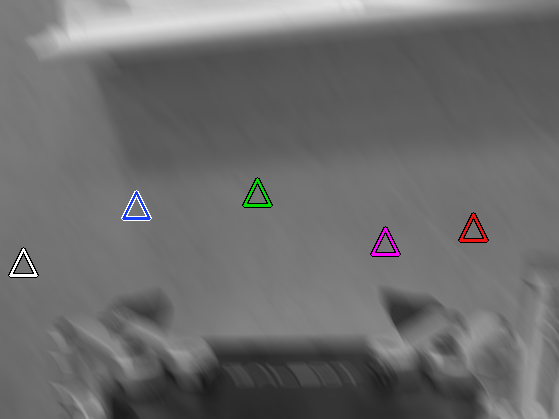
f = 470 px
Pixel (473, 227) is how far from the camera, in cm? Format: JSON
{"estimate_cm": 54.4}

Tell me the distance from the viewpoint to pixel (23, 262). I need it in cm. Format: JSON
{"estimate_cm": 56.3}

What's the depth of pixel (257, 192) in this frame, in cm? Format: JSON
{"estimate_cm": 53.8}

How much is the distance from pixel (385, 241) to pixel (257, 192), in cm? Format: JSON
{"estimate_cm": 16.0}

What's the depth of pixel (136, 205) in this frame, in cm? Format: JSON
{"estimate_cm": 54.4}

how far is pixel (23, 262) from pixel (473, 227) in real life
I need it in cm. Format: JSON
{"estimate_cm": 54.5}

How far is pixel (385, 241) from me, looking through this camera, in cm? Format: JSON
{"estimate_cm": 54.9}

